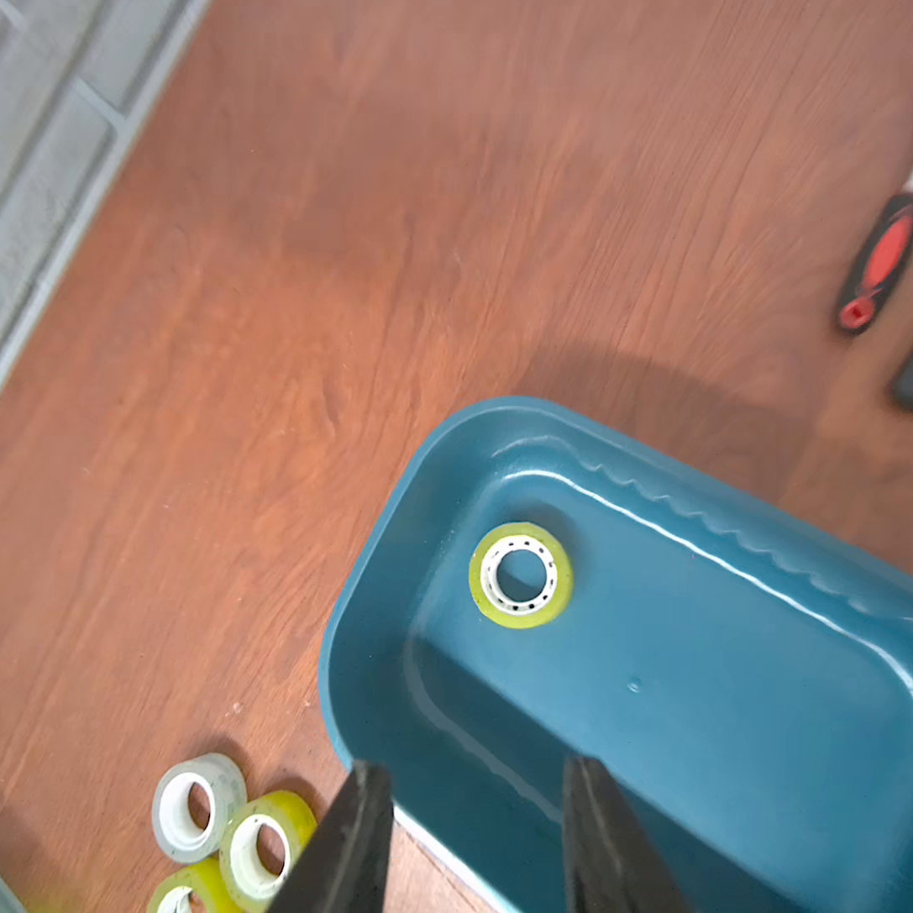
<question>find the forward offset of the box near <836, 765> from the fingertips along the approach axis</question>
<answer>3.8 in</answer>
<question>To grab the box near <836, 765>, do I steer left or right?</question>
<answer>right</answer>
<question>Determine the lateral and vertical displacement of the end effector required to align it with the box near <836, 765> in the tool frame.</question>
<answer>right by 5.6 in; down by 4.5 in</answer>
